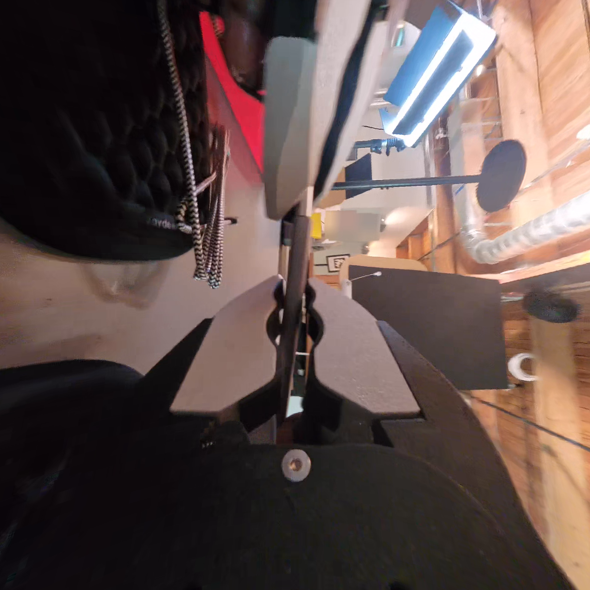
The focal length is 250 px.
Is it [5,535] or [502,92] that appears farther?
[502,92]

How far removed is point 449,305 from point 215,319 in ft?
2.22

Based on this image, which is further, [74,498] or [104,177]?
[104,177]

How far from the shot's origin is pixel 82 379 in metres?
0.09

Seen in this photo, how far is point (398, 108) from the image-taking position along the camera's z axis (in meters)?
0.86

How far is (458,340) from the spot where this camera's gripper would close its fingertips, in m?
0.63

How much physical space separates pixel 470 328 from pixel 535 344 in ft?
9.97

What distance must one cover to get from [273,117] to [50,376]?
11.0 centimetres

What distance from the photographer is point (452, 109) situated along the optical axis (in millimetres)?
3486

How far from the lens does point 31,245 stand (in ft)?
0.27

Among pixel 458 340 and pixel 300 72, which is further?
pixel 458 340

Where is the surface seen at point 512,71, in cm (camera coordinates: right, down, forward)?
(268.7, -276.3, 306.4)

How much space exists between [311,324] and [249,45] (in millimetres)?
101

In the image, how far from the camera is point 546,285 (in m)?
2.20

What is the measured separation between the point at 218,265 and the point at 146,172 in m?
0.06

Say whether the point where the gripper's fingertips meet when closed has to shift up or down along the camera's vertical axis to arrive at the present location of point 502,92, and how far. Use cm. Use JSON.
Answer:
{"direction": "up", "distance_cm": 254.2}

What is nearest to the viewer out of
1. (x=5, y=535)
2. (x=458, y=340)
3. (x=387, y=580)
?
(x=387, y=580)

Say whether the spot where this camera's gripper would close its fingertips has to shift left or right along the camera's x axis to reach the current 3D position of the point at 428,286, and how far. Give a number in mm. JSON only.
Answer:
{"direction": "right", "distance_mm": 334}

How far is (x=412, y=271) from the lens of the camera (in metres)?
0.62

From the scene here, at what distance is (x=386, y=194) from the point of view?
4.96 meters

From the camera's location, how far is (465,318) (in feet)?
2.07

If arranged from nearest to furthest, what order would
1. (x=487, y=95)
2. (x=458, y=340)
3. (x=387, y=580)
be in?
(x=387, y=580), (x=458, y=340), (x=487, y=95)

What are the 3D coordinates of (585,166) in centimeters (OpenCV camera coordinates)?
(293.0, -129.8, 249.9)

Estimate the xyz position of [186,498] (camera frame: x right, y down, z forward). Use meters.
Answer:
(-0.020, 0.037, 0.045)

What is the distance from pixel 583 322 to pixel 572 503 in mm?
1786

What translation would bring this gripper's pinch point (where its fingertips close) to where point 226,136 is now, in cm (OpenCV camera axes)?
(-5.3, -11.4, 4.7)

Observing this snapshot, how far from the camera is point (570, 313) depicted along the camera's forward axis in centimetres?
225.5
